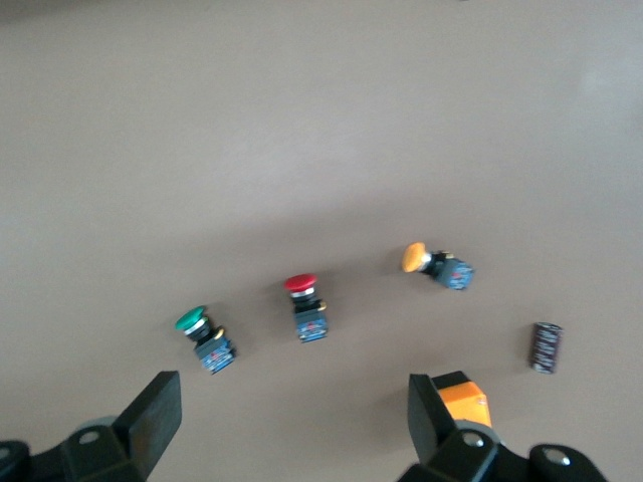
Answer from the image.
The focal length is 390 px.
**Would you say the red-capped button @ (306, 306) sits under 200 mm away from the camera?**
No

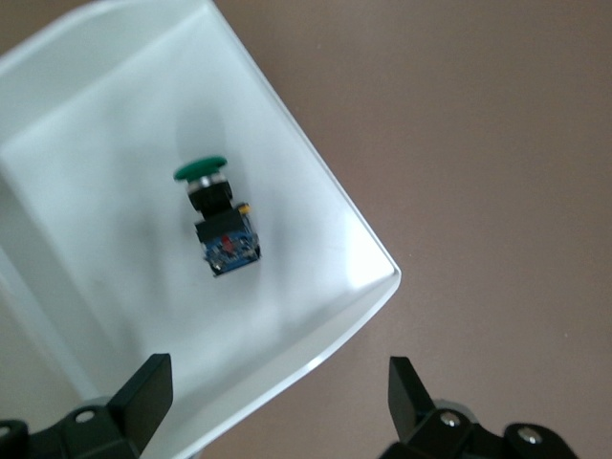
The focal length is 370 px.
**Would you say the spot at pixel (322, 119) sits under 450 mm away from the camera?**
Yes

